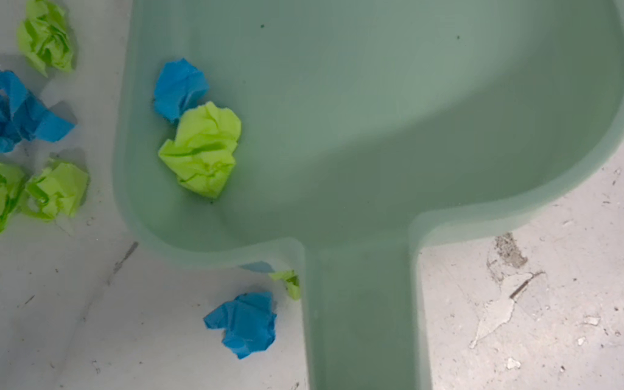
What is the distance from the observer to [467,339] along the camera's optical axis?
6.68 inches

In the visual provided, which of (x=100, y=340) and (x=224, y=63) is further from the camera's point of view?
(x=100, y=340)

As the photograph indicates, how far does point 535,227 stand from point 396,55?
0.302 feet

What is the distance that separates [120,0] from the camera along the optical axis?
0.651ft

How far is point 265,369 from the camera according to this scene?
186 millimetres

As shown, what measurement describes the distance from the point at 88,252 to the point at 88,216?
1.5 cm

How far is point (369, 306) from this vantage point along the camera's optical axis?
0.079 meters

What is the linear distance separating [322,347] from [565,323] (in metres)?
0.139

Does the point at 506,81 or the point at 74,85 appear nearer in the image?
the point at 506,81

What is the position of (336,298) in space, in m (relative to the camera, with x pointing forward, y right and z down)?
(0.082, 0.005, 0.020)

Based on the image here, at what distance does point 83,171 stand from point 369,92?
13.3 centimetres

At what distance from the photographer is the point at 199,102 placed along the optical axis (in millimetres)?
158

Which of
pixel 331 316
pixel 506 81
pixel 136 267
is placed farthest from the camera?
pixel 136 267

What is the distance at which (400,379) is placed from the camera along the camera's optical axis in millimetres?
73

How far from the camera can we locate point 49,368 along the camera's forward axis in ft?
0.669

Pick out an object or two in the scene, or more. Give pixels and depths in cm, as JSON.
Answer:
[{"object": "dustpan", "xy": [382, 70], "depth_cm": 14.0}]

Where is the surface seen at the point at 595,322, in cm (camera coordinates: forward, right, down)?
(15.9, 12.6, 5.2)

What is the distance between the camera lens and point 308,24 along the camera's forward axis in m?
0.154
